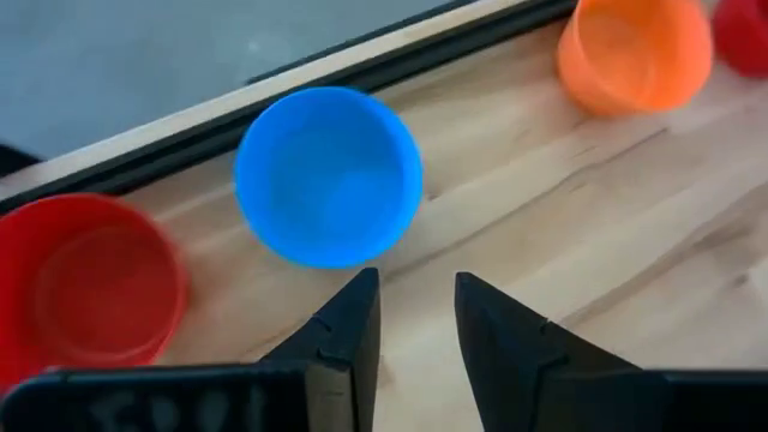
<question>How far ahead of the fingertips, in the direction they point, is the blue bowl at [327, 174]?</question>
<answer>0.187m.</answer>
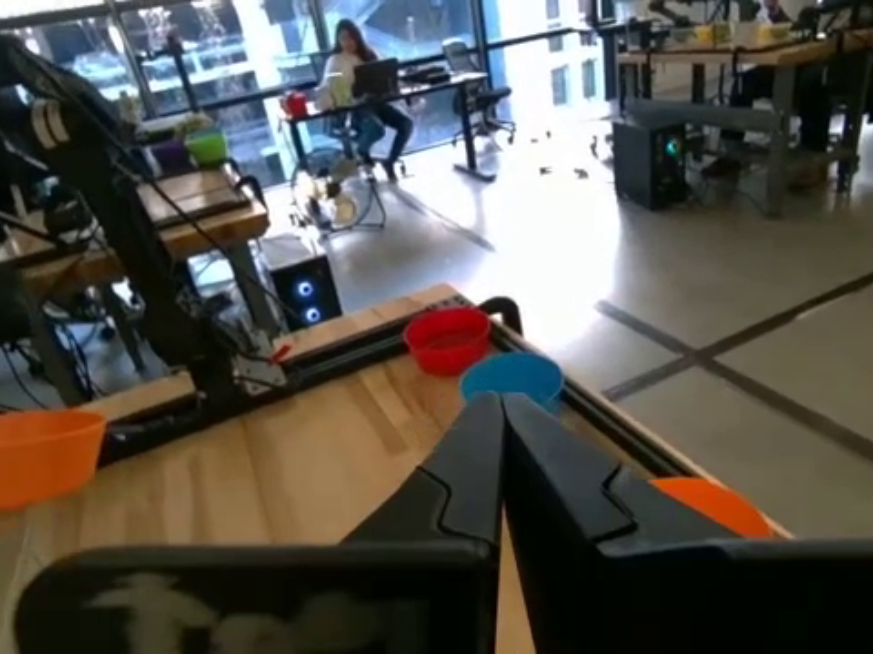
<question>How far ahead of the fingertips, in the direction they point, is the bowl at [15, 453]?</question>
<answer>0.234m.</answer>
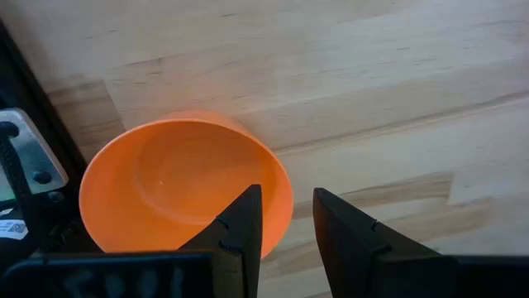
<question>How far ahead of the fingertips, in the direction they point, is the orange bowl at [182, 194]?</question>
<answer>0.080m.</answer>
